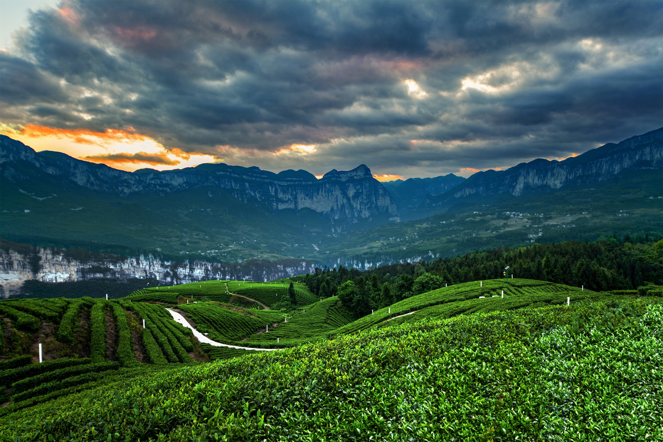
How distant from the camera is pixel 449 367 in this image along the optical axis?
10766 millimetres

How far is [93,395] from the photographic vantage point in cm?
1388

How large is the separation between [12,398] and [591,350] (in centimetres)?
3143

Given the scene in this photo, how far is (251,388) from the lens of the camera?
393 inches

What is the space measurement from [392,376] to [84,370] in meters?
24.2

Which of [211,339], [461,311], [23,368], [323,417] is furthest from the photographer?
[211,339]

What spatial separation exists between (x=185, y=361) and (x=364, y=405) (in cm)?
2874

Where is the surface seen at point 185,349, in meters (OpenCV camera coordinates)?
(-18.08, 15.87, 33.62)

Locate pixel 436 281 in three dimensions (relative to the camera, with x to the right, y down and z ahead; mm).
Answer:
(28409, 16409, 73812)

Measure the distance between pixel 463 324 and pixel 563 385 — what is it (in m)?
5.42

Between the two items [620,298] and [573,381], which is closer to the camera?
[573,381]

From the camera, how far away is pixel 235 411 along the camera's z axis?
9070 millimetres

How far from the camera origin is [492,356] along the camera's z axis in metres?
11.2

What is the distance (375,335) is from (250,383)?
8.33 meters

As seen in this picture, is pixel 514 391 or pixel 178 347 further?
pixel 178 347

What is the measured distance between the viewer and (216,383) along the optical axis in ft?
35.1

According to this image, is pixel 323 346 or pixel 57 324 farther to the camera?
pixel 57 324

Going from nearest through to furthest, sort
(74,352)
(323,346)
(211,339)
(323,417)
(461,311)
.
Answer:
(323,417)
(323,346)
(74,352)
(461,311)
(211,339)

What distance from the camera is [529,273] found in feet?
256

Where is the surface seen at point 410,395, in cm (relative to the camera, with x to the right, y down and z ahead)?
(276, 611, 954)

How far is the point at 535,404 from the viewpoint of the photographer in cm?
879

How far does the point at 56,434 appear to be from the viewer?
8406 mm

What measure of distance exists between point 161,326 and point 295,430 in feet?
121
